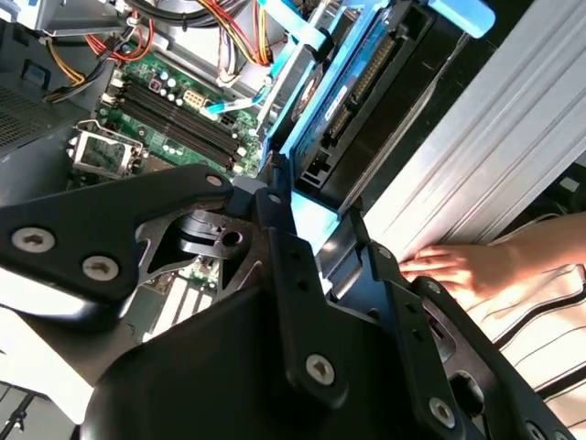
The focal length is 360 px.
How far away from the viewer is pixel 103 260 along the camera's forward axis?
0.221 feet

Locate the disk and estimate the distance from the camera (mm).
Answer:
(348,92), 126 mm

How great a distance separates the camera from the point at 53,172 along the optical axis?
380 millimetres

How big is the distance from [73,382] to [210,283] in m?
0.450

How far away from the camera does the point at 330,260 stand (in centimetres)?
14.0

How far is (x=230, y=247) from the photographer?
0.111 metres

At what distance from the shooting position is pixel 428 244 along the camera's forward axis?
0.489m

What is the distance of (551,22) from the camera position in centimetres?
36.0

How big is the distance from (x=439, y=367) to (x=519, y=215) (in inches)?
20.56

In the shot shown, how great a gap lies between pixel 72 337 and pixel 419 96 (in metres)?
0.120

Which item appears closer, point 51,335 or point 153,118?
point 51,335

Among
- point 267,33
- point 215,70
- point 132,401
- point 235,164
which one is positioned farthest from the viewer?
point 235,164

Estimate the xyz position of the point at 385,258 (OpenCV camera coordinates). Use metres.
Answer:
(0.031, 0.013, 0.121)

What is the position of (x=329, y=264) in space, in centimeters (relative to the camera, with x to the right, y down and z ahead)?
(1.4, 1.8, 14.0)

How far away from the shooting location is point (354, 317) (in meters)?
0.090

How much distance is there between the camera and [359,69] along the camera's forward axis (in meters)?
0.124

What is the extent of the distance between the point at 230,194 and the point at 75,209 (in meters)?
0.044

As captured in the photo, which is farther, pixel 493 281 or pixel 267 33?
pixel 493 281
